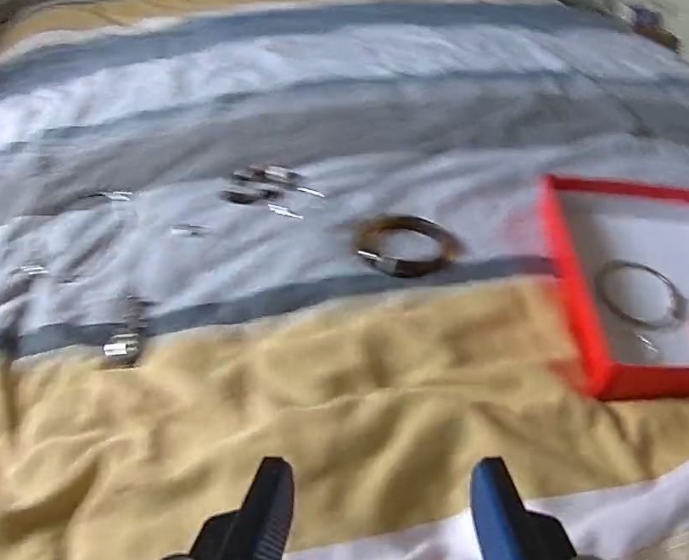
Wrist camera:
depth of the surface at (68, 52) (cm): 110
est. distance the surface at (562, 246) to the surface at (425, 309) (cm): 11
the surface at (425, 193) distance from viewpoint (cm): 46
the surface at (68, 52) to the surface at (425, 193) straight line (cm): 113
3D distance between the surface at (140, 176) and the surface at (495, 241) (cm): 37
